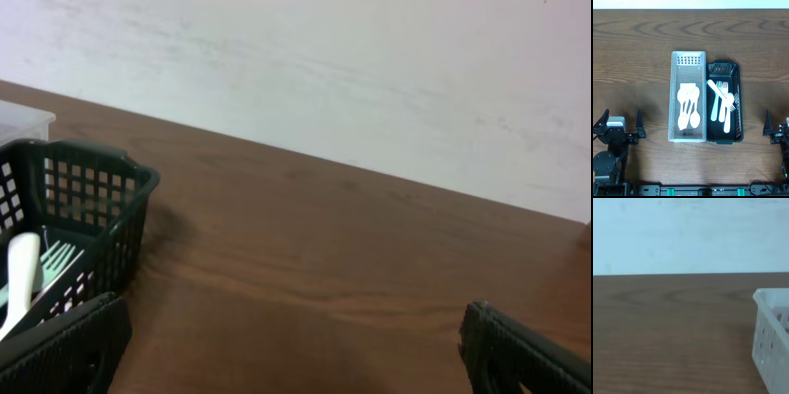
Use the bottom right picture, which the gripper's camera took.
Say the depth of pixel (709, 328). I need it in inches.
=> 17.9
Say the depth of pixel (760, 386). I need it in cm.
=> 35.5
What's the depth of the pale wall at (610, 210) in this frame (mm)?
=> 536
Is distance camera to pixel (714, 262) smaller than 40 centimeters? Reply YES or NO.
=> NO
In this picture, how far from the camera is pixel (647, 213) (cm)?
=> 55.0
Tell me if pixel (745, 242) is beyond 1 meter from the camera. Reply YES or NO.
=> NO
